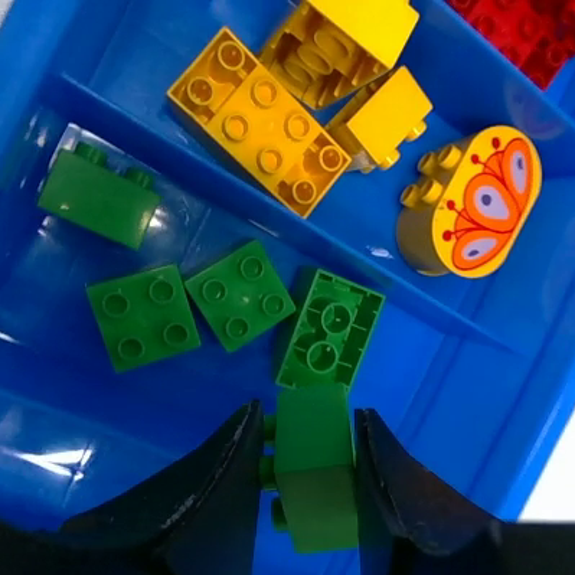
Reading the image from its top edge downward, does the yellow bricks come after the green brick located at 313,476?
[A] yes [B] no
Answer: B
Is it false that the green brick located at 313,476 is closer to the camera than the yellow bricks?
[A] no [B] yes
Answer: A
